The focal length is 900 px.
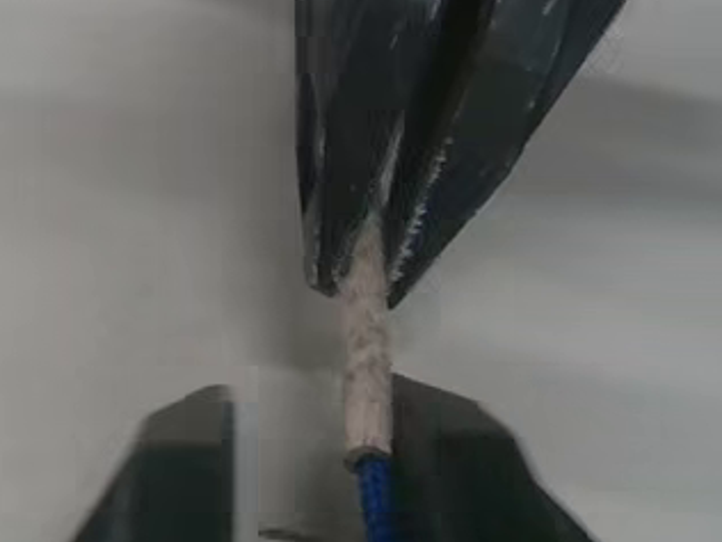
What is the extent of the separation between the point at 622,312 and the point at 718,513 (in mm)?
31

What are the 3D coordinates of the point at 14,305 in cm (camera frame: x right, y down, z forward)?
(-4.6, 0.4, 11.4)

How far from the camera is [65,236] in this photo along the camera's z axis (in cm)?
12.2

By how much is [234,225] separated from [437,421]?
5.7 cm

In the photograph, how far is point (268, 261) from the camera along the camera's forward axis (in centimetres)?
12.5

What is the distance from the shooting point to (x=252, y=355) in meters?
0.115

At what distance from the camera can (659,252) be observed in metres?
0.143

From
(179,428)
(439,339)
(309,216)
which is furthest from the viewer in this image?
(439,339)

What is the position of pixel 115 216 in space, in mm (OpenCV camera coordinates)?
(-35, -8, 126)

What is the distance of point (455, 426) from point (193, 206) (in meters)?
0.064

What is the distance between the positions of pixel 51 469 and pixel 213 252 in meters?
0.038

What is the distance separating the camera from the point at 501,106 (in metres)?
0.098

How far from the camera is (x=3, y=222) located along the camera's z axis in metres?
0.122

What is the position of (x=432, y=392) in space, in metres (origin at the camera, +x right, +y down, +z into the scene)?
(0.007, 0.012, 0.090)

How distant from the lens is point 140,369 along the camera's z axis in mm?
112

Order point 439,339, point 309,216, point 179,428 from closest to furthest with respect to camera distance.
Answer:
point 179,428
point 309,216
point 439,339

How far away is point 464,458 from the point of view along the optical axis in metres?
0.076

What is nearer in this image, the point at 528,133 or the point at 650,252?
the point at 528,133

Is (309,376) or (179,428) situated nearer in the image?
(179,428)

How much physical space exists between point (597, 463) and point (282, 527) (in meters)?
0.042

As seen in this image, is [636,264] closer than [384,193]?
No

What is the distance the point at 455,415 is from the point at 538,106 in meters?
0.036

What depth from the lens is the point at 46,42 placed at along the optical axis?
0.483 feet
